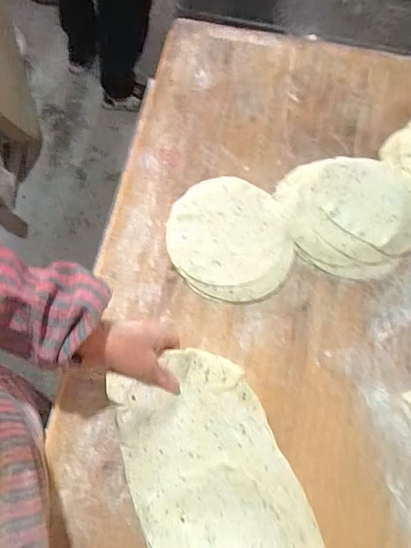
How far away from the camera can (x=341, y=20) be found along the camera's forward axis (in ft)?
3.885

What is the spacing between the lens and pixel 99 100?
1.813 m

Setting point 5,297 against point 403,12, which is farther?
point 403,12

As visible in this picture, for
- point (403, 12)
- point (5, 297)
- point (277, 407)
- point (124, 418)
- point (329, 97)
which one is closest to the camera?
point (5, 297)

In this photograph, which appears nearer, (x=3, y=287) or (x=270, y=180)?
(x=3, y=287)

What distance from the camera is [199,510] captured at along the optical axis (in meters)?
0.424

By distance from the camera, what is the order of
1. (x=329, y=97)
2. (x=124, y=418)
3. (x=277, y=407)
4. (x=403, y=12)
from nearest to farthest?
(x=124, y=418) < (x=277, y=407) < (x=329, y=97) < (x=403, y=12)

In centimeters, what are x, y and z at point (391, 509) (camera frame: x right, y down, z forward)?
(19.5, 25.9, 47.8)

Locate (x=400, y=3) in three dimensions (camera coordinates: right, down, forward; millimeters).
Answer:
(421, -606, 1140)

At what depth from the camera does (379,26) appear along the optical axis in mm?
1191

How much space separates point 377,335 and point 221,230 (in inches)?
9.12

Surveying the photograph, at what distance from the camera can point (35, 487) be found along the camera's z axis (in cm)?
28.7

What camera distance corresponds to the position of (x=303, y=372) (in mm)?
528

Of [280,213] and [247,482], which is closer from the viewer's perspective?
[247,482]

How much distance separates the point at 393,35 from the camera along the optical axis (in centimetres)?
120.2

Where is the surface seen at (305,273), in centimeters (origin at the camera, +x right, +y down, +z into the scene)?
(11.9, 0.5, 57.8)

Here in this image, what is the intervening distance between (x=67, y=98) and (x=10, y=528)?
74.63 inches

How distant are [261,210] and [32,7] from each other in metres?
2.314

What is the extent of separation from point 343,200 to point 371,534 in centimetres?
40.2

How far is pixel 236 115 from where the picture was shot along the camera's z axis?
2.257ft

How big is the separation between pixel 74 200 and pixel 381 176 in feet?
4.004

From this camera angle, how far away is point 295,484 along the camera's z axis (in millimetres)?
467

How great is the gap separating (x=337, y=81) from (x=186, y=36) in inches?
9.85
